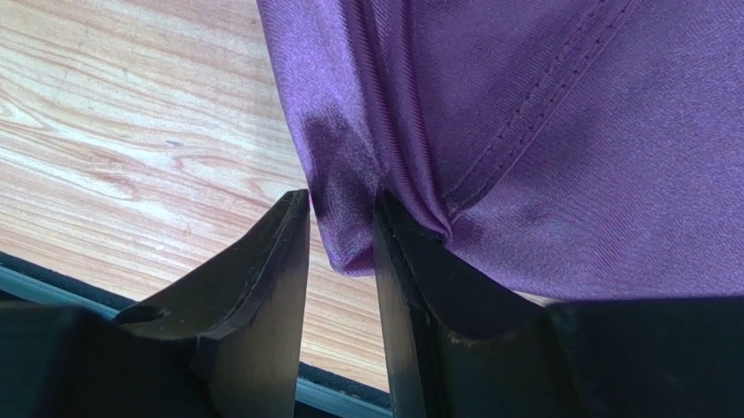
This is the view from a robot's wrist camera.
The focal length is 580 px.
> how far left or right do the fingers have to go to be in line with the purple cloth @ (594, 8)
right: 4.9 cm
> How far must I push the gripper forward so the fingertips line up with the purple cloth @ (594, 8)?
0.9 cm
